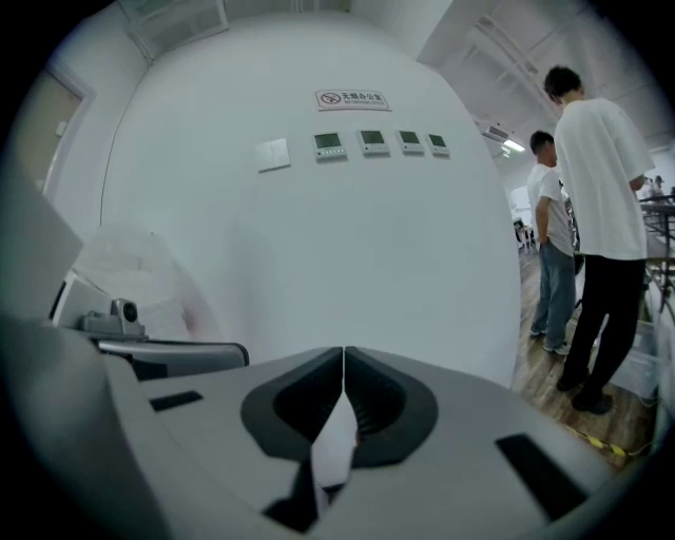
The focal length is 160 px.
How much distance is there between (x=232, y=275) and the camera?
34.2 centimetres

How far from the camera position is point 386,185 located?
0.401m

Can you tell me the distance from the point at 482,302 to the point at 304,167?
2.433 feet

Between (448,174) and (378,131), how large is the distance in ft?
0.921

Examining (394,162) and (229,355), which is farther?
(394,162)

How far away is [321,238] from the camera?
0.376 meters

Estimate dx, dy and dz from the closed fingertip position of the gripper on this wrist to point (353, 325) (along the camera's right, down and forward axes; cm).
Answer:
(4.1, 8.8, 28.5)

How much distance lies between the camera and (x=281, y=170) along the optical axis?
1.170ft

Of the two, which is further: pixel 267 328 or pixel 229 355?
pixel 267 328

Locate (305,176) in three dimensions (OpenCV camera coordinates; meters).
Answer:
(-0.091, -0.240, 0.367)

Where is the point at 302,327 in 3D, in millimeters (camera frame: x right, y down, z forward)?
(-95, 141, 371)

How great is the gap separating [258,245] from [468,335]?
0.737m

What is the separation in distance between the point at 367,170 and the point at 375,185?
49 millimetres

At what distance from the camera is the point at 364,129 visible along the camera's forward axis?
1.264ft

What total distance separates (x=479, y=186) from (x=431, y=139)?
0.263 metres

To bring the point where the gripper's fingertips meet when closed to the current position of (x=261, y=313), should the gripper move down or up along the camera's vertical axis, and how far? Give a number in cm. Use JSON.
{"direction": "down", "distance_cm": 5.3}

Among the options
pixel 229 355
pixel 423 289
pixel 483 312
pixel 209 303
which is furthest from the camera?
pixel 483 312

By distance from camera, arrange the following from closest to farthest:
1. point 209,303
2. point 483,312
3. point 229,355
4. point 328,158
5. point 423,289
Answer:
point 229,355
point 209,303
point 328,158
point 423,289
point 483,312

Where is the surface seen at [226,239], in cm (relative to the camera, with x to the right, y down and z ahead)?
(-28.3, -7.5, 33.9)

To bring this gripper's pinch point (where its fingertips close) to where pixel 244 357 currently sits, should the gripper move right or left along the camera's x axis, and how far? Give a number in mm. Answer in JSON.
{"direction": "left", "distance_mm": 58}

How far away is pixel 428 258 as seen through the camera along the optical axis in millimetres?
424

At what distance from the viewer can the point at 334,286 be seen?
0.382 m

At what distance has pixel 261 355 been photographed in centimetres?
35.3

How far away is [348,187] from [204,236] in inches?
15.62

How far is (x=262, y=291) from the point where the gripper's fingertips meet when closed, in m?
0.307

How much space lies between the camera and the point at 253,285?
351 millimetres

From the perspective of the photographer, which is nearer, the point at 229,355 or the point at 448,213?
the point at 229,355
